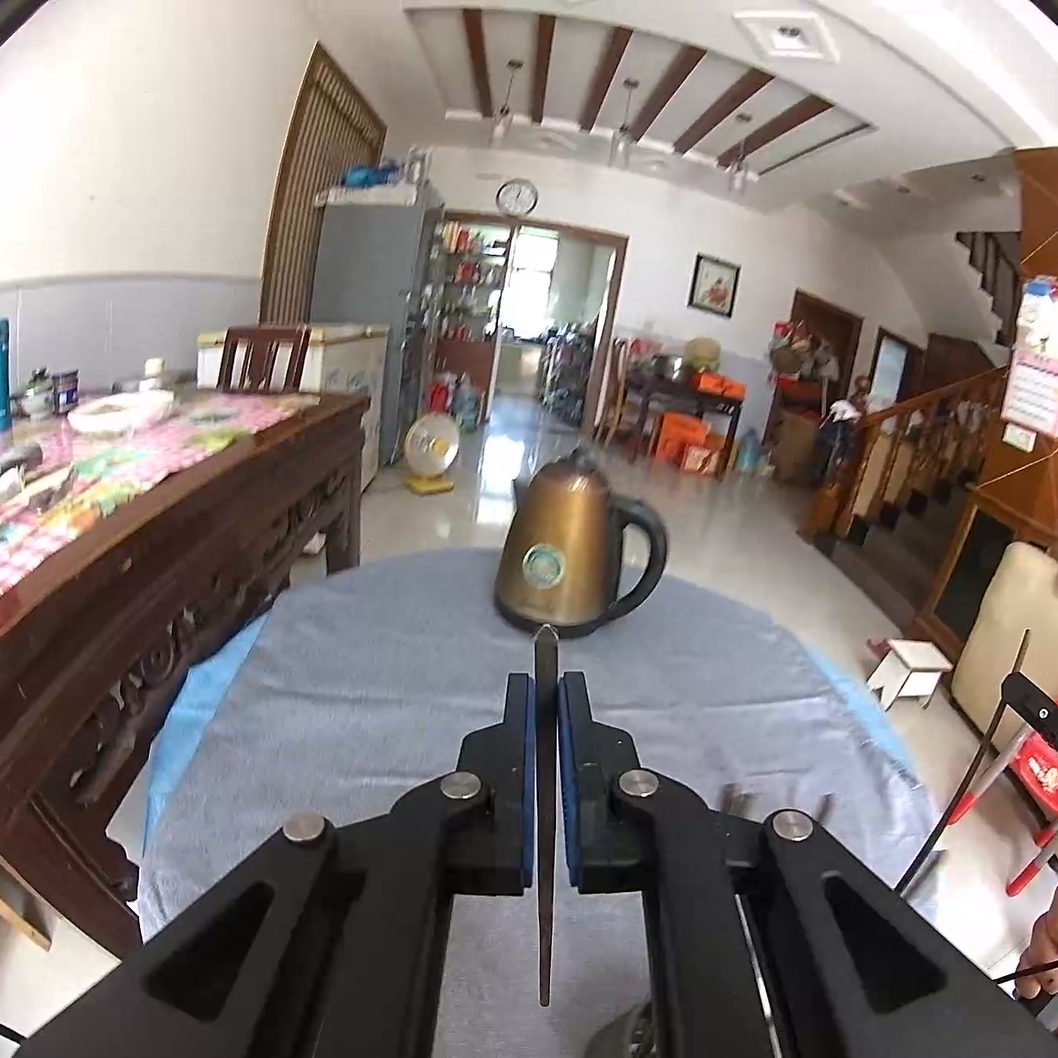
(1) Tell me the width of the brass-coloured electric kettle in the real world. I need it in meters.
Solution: Approx. 0.203 m.
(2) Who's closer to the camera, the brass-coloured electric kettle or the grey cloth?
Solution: The grey cloth.
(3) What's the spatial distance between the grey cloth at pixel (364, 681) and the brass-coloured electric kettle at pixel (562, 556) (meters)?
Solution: Approx. 0.274 m.
